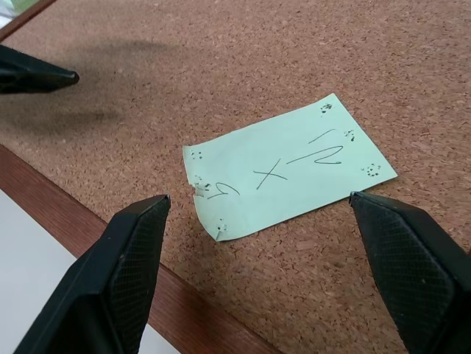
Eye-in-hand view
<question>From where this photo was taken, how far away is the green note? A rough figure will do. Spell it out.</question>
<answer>Twelve centimetres.</answer>
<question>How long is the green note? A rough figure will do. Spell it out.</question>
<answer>Eight centimetres.</answer>
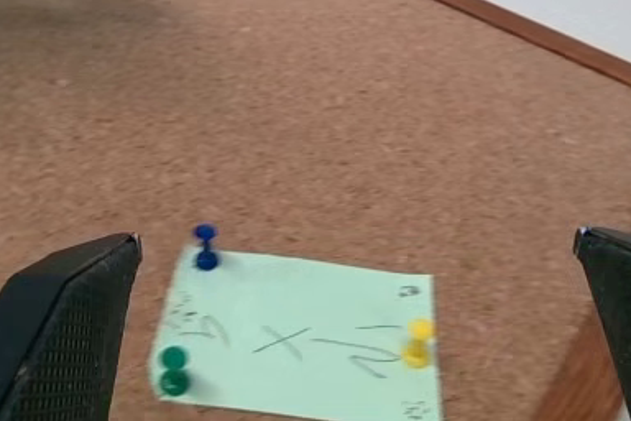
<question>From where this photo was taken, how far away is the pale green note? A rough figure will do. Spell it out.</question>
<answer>Seventeen centimetres.</answer>
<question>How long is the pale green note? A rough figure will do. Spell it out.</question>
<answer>Eight centimetres.</answer>
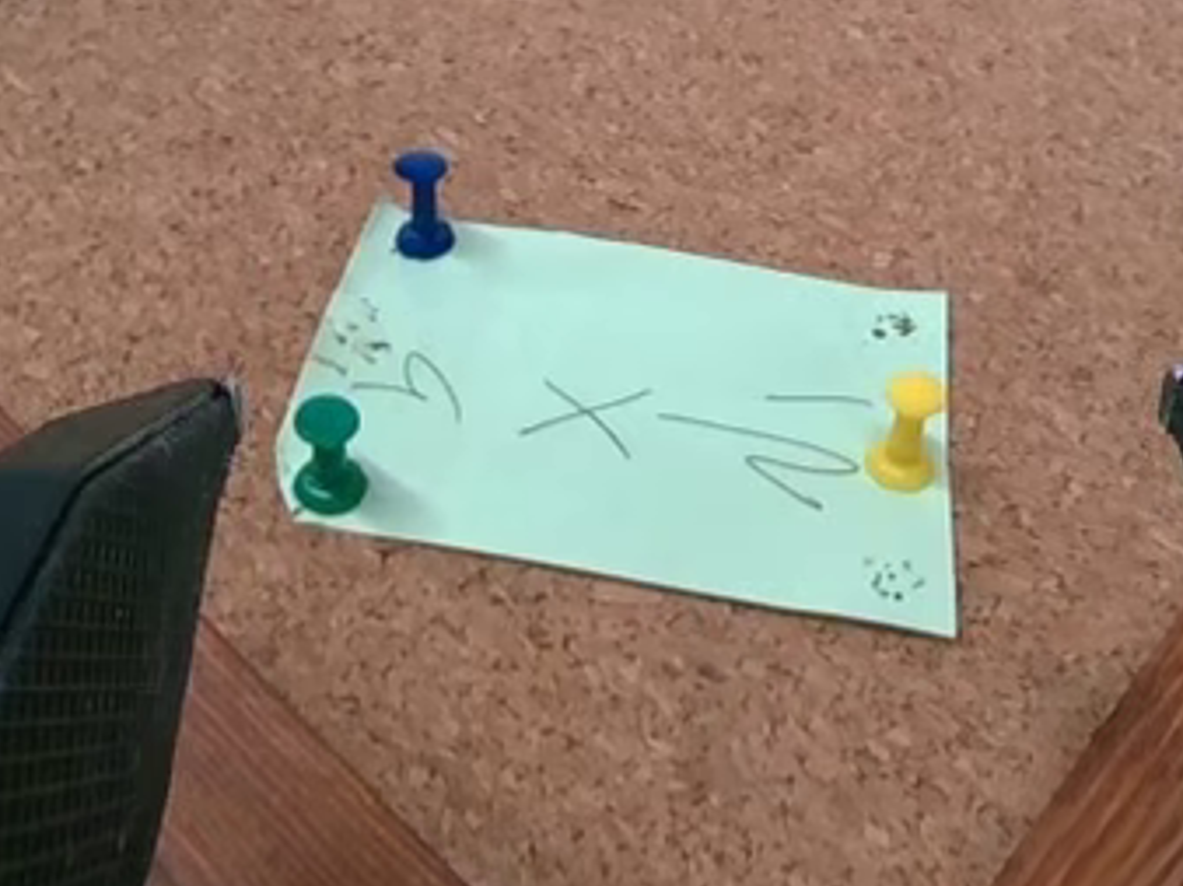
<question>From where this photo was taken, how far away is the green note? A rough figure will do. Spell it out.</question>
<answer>Sixteen centimetres.</answer>
